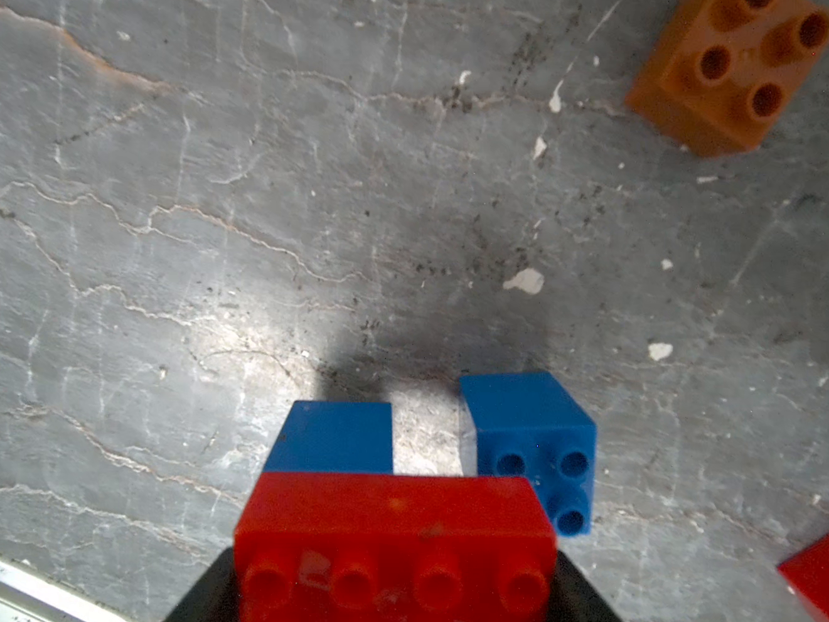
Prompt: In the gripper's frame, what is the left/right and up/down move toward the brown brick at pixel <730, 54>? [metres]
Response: Move 0.080 metres to the right and 0.097 metres up.

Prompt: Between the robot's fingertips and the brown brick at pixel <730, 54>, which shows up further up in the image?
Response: The brown brick at pixel <730, 54> is further up in the image.

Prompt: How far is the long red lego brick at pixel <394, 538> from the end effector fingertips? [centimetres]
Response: Close to 2.0 centimetres.

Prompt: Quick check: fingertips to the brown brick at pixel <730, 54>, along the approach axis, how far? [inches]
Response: About 2.3 inches.

